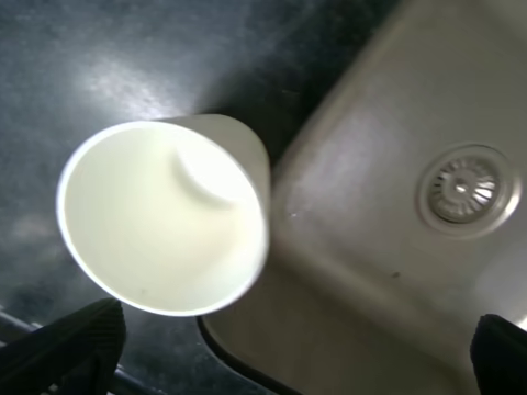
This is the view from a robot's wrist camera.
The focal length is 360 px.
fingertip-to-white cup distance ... 118 mm.
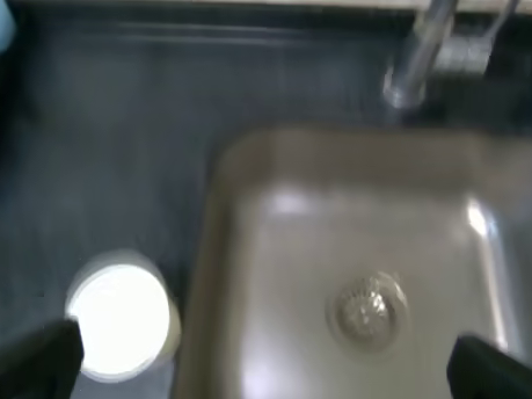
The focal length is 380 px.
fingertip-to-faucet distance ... 405 mm.
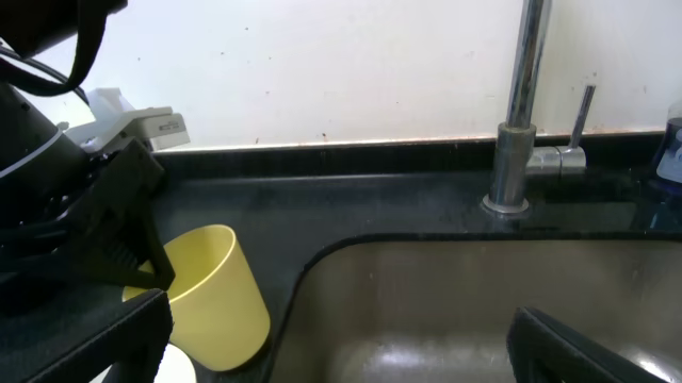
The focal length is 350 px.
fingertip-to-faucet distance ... 341 mm.
